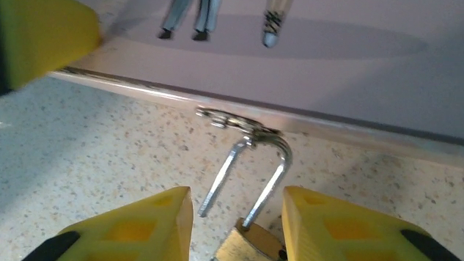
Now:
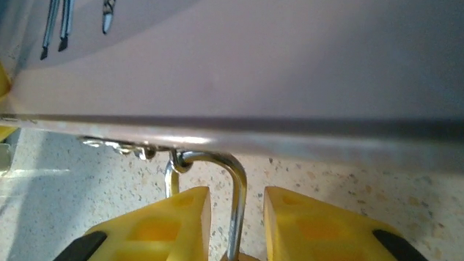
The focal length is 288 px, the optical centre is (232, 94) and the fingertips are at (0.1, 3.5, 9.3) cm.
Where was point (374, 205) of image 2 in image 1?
[357, 198]
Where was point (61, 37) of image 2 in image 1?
[196, 29]
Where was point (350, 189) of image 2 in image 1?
[340, 185]
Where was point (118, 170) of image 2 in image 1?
[110, 137]
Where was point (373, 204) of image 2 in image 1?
[356, 197]
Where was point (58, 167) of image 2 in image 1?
[25, 122]
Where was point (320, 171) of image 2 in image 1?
[319, 169]
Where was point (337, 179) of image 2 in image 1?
[332, 176]
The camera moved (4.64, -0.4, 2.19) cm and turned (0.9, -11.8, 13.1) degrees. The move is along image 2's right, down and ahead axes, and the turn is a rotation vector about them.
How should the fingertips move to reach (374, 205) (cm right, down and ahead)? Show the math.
Same point in image 1: (357, 198)
Lens distortion: small
Corrected for the turn = (357, 198) rotated by (-0.9, 11.8, -13.1) degrees = (461, 175)
Shift in x = 461 − 374 = 87 px
Pixels from centre = 461 − 232 = 229 px
Depth = (focal length × move right − pixels from centre × move ahead) ÷ shift = (288 × 4.64 − 229 × 2.19) ÷ 87 = (1336.32 − 501.51) ÷ 87 = 834.81 ÷ 87 = 9.6 cm
Right of the camera = (x − centre x) × depth ÷ focal length = (374 − 232) × 9.6 ÷ 288 = 4.7 cm
Down from the camera = (y − centre y) × depth ÷ focal length = (205 − 94) × 9.6 ÷ 288 = 3.7 cm
From the fingertips = (right, down, depth) − fingertips = (4.7, 3.7, 9.6) − (0.1, 3.5, 9.3) = (4.6, 0.2, 0.3) cm
Between the fingers? maybe
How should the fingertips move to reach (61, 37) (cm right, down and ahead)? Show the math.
Same point in image 1: (196, 29)
Lens distortion: small
Corrected for the turn = (196, 29) rotated by (-0.9, 11.8, -13.1) degrees = (242, 37)
Shift in x = 242 − 61 = 181 px
Pixels from centre = 242 − 232 = 10 px
Depth = (focal length × move right − pixels from centre × move ahead) ÷ shift = (288 × 4.64 − 10 × 2.19) ÷ 181 = (1336.32 − 21.9) ÷ 181 = 1314.42 ÷ 181 = 7.3 cm
Right of the camera = (x − centre x) × depth ÷ focal length = (61 − 232) × 7.3 ÷ 288 = -4.3 cm
Down from the camera = (y − centre y) × depth ÷ focal length = (37 − 94) × 7.3 ÷ 288 = -1.4 cm
From the fingertips = (right, down, depth) − fingertips = (-4.3, -1.4, 7.3) − (0.1, 3.5, 9.3) = (-4.4, -4.9, -2.0) cm
Between the fingers? no
